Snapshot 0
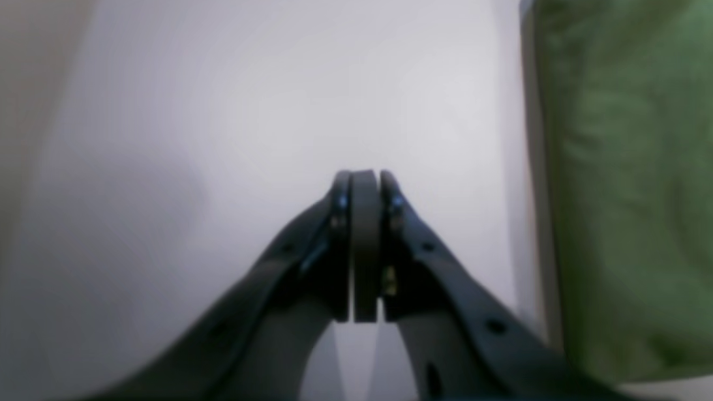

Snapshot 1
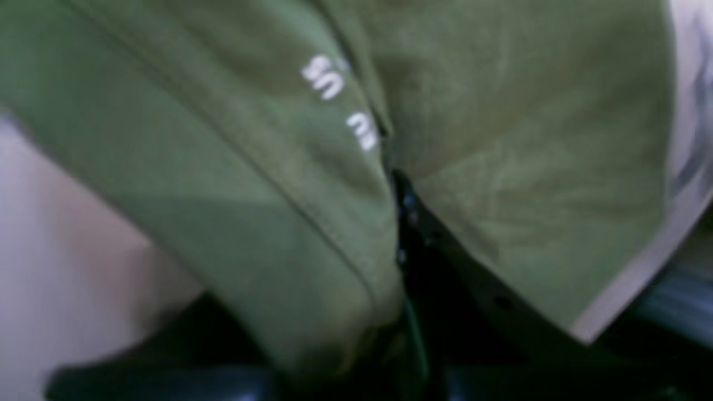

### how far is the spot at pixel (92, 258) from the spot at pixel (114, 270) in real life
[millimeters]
7 millimetres.

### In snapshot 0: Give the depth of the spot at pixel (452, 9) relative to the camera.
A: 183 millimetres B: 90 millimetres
A

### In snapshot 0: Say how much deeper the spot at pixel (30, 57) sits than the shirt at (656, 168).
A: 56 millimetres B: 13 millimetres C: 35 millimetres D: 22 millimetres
C

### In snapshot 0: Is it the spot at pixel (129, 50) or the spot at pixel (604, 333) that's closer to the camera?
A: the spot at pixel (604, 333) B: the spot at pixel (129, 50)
A

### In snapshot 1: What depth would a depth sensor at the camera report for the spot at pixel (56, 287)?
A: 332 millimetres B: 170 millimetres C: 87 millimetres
C

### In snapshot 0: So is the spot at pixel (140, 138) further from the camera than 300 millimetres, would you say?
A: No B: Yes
A

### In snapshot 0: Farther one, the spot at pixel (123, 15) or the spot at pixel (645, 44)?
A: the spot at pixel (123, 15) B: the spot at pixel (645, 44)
A

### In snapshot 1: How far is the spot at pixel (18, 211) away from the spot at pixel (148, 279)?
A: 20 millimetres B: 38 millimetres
B

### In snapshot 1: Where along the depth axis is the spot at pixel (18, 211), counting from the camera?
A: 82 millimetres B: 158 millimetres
A

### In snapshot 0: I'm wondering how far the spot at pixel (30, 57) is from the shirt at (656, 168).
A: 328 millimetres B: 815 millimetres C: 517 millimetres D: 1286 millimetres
A

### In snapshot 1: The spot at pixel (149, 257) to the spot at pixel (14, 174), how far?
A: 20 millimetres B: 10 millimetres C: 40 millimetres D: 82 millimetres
C

